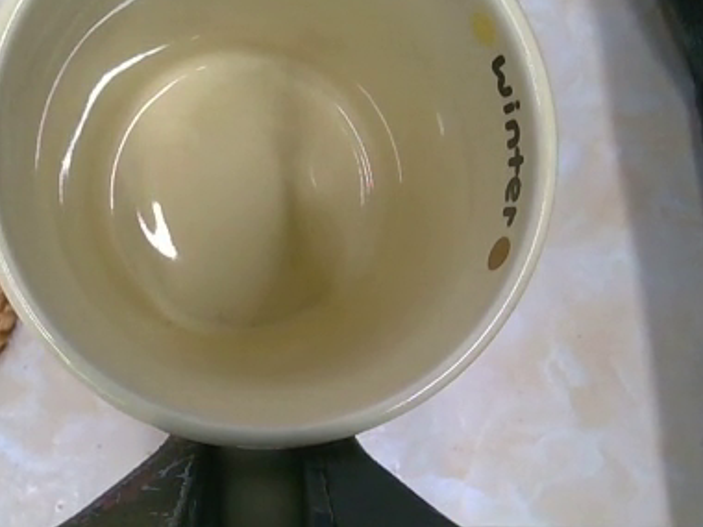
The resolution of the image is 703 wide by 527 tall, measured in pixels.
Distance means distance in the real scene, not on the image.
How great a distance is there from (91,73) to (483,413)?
0.495 feet

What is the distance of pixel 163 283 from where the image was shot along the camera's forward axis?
13.4 centimetres

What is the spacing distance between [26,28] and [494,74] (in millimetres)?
69

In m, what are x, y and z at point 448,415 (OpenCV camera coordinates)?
(0.029, 0.045, 0.216)

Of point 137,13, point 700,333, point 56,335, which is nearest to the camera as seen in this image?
point 56,335

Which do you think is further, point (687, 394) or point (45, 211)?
point (687, 394)

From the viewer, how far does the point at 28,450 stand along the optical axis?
0.609 feet

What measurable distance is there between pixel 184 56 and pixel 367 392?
0.232 ft

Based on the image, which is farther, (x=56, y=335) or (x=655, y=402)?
(x=655, y=402)

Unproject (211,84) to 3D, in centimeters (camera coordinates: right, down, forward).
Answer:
(-2.6, -3.4, 13.7)

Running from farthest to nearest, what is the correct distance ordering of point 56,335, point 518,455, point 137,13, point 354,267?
point 518,455 → point 354,267 → point 137,13 → point 56,335

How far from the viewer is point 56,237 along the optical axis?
0.359ft

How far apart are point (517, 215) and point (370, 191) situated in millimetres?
38

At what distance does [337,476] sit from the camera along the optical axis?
0.096 meters

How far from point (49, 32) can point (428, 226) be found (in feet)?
0.223

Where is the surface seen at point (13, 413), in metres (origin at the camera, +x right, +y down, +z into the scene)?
(-0.091, 0.040, 0.186)

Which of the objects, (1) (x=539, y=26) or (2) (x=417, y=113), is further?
(1) (x=539, y=26)

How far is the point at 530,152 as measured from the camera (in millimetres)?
111

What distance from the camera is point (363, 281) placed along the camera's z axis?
136mm

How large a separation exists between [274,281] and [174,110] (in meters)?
0.037

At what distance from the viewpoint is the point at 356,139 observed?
0.464 feet

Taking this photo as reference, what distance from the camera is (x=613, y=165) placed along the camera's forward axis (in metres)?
0.243

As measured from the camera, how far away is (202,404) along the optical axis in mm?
103
